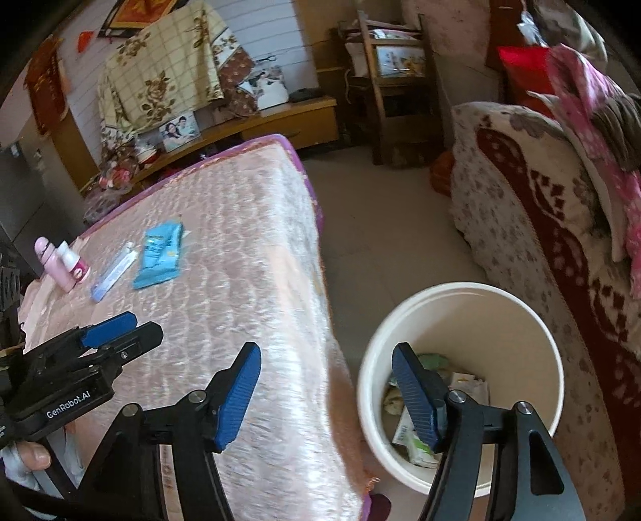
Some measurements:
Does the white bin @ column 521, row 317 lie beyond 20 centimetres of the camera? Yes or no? Yes
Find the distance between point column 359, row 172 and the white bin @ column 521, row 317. About 119.6 centimetres
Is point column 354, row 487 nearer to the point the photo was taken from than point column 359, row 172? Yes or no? Yes
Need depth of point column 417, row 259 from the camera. About 80.6 centimetres
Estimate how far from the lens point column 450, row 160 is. About 91.3 centimetres
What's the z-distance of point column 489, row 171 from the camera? About 47.7 centimetres
